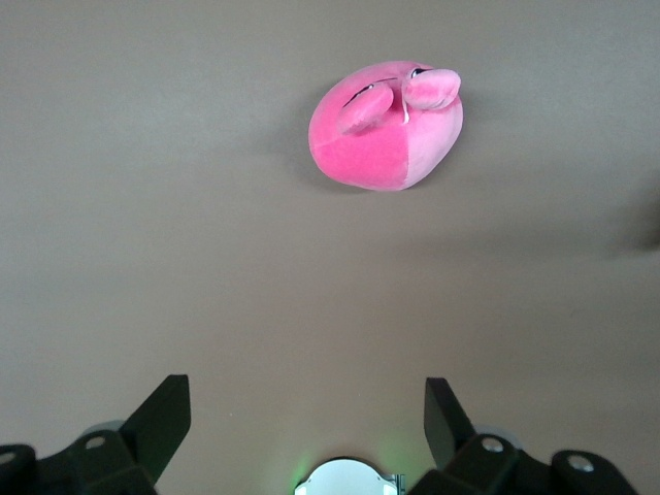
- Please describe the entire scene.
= A rounded pink plush item with stitched facial details rests on a smooth, plain grey-beige surface in the upper part of the view. Two black gripper fingers extend from the lower corners, and a pale, rounded component with a faint green glow is visible between them. A dark, blurred shadow appears at the right edge.
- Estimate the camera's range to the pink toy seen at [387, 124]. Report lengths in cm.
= 43.5
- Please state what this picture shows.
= The picture shows a pink plush toy lying on a plain greyish surface, with black gripper parts visible along the lower edge.
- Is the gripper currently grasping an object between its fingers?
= No, it is not.
